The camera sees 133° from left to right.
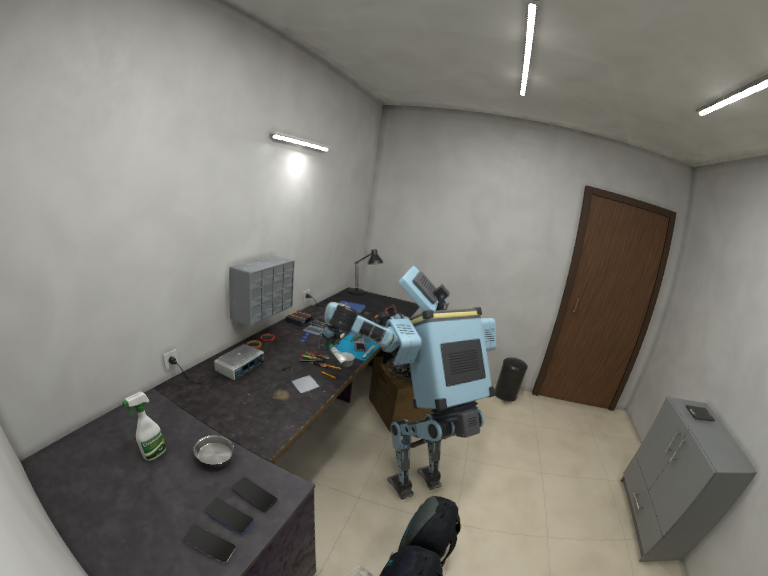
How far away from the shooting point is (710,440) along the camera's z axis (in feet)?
3.570

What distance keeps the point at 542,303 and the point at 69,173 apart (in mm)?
3384

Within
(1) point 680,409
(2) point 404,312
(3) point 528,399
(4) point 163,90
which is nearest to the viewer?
(4) point 163,90

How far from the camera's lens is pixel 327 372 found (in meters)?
1.667

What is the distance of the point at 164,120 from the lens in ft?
3.326

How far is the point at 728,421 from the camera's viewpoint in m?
1.155

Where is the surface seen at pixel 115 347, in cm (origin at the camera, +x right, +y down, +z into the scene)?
(-109.8, 24.3, 102.5)

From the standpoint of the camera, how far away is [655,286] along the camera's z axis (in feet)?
7.753

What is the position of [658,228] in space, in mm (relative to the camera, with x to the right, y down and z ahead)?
(2510, -544, 2258)

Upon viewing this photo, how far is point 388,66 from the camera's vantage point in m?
1.892

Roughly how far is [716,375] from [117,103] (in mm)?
3619

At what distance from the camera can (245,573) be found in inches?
23.53

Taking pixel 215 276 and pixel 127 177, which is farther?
pixel 215 276

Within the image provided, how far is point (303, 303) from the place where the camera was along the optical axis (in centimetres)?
245.6

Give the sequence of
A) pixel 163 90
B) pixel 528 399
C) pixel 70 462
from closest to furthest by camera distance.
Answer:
pixel 70 462
pixel 163 90
pixel 528 399

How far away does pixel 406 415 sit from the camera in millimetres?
2348

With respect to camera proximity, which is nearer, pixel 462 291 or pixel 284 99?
pixel 284 99

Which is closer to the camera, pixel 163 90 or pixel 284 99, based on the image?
pixel 163 90

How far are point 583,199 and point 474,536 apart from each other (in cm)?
274.0

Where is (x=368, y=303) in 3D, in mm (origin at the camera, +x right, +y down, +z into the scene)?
(-132, 132, 2809)

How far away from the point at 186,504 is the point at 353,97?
2.795 metres

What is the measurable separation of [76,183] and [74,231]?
6.59 inches

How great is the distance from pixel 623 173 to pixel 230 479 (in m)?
3.464
